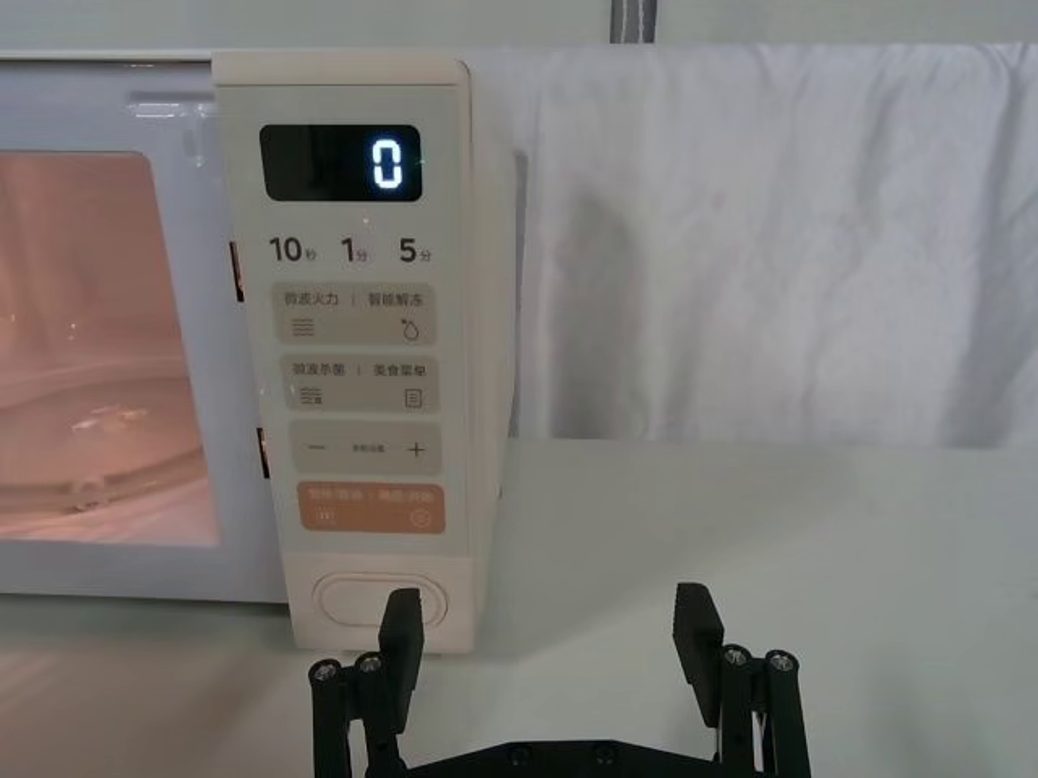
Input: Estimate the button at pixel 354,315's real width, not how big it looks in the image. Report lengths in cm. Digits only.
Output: 2.2
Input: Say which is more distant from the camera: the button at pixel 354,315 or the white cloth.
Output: white cloth
